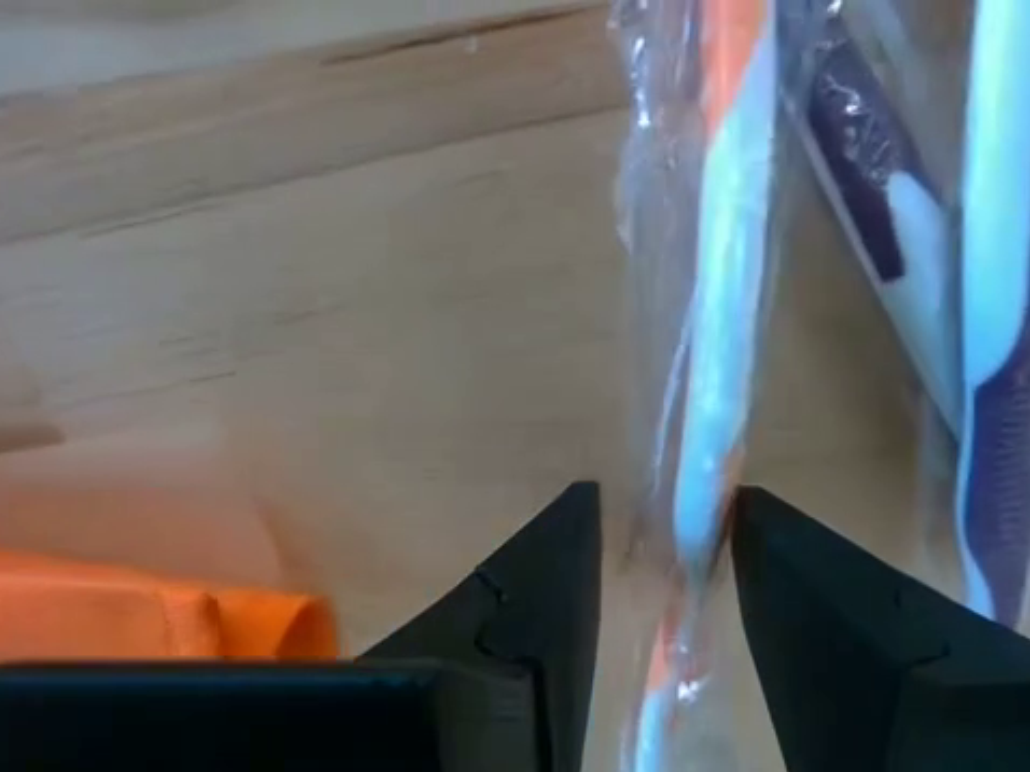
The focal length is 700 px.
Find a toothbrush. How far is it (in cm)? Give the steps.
Pixel: (860, 147)
Endpoints: (849, 240), (935, 197)
Size in the image = √((935 − 849)² + (240 − 197)²) = 96 px
Physical size ≈ 1.2 cm
Depth = focal length × physical size / size in the image = 700 × 1.2 / 96 = 8.8 cm
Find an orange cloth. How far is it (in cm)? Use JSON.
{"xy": [3, 604], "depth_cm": 9.4}
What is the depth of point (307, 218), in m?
0.090
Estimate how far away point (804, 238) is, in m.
0.095
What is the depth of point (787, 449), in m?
0.112
